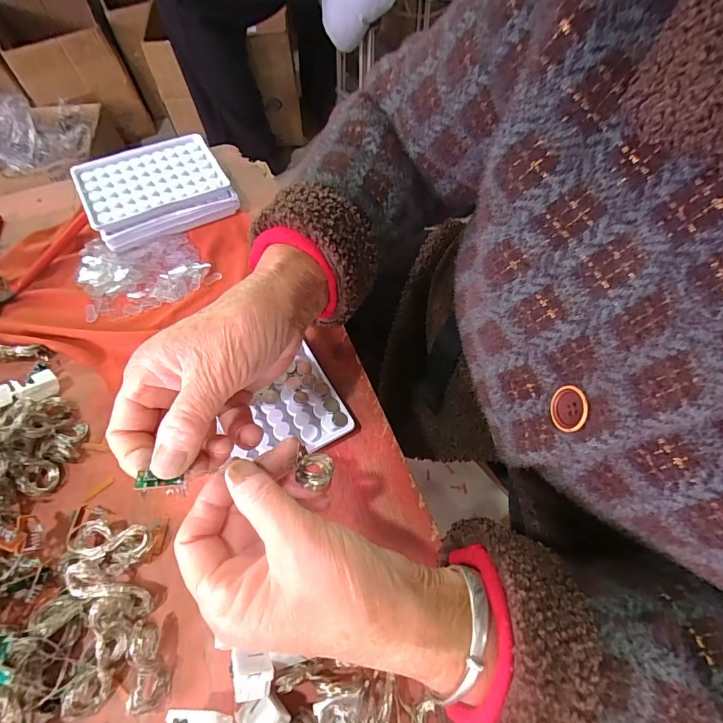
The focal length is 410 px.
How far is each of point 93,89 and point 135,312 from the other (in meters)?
1.332

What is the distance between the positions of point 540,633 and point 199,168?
1.519 ft

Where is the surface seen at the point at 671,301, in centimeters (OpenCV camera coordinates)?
(12.8, -2.5, 16.8)

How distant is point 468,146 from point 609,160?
9.7cm

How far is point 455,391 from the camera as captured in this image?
379mm

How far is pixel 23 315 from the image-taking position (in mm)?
359

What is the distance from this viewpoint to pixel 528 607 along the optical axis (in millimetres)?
179

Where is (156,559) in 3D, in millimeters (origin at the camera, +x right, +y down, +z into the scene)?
(-130, 126, 258)

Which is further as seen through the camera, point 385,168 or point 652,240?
point 385,168

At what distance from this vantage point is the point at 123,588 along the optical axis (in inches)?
9.18

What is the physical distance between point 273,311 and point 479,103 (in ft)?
0.530

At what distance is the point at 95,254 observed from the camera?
1.293 ft

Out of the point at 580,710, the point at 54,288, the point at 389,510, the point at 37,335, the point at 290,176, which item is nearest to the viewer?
the point at 580,710

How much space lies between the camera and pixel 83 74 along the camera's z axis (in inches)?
47.13

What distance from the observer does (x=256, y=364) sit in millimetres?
216

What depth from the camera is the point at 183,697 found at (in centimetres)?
22.3

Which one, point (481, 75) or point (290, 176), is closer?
point (481, 75)

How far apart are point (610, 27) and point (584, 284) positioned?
0.322 ft

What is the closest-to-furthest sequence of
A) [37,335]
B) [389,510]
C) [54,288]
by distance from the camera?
[389,510] < [37,335] < [54,288]

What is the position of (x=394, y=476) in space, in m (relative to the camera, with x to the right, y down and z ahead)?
(0.023, 0.079, 0.282)

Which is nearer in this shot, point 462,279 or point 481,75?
point 481,75

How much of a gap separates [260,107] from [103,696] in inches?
52.39

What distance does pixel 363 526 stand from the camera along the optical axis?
0.265 metres
